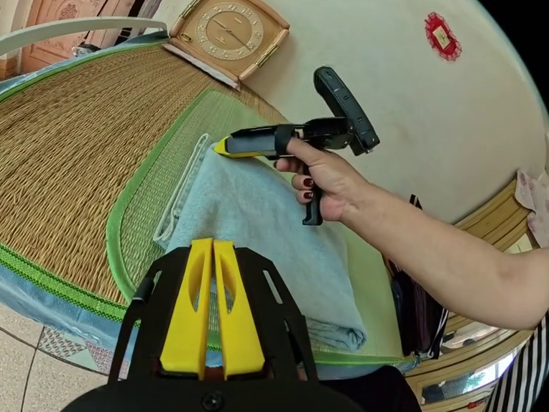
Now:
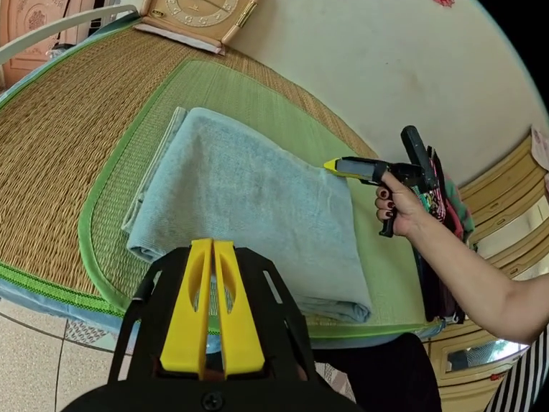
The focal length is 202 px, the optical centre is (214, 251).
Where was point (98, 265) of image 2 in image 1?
[127, 272]
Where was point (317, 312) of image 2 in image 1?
[318, 338]
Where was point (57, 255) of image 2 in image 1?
[78, 254]
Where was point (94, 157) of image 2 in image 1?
[125, 160]
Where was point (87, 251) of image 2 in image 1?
[115, 254]
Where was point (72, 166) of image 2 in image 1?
[103, 164]
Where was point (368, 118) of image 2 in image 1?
[358, 165]
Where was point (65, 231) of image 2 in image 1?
[91, 229]
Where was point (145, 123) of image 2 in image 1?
[174, 140]
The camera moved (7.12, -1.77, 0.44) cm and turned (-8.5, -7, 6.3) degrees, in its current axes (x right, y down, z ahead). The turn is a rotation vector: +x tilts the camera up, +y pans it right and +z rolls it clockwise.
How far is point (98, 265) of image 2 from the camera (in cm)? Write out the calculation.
Match in image 1: (127, 272)
Lens distortion: too large to triangulate
Depth ≈ 22.3 cm
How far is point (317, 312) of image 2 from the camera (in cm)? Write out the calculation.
Match in image 1: (318, 338)
Lens distortion: too large to triangulate
Depth ≈ 33.9 cm
